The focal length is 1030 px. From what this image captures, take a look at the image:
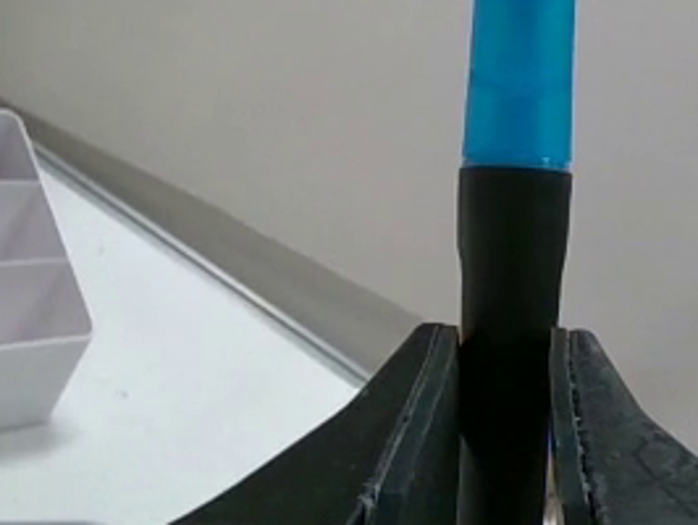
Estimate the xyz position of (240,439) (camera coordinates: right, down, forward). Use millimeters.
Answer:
(-73, 125, 756)

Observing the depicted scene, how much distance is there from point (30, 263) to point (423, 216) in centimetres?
37.5

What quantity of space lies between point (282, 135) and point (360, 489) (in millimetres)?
878

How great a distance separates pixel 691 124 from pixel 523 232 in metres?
0.772

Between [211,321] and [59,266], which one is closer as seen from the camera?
[59,266]

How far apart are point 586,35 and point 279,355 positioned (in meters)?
0.377

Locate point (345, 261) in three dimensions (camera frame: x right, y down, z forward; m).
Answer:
(0.000, -0.002, 0.953)

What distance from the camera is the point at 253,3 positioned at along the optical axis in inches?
37.23

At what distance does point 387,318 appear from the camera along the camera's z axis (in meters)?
0.950

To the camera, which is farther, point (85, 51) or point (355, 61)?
point (85, 51)

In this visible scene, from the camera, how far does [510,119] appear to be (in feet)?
0.470

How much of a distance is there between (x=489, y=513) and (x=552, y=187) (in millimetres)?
46

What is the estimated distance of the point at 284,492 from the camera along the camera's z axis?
0.089 m

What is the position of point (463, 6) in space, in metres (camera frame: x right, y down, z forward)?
(0.101, -0.225, 0.895)

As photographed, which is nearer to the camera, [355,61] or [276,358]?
[276,358]

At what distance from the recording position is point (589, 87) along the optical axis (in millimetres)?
874

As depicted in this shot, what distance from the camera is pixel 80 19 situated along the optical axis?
994mm

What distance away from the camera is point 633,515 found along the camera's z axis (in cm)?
7.7

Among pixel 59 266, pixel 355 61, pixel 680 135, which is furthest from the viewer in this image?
pixel 355 61

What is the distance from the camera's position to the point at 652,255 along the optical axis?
2.872ft

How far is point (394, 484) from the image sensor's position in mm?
89

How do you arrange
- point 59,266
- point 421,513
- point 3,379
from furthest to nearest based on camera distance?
point 59,266
point 3,379
point 421,513

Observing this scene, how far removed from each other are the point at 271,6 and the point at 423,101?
0.530 feet
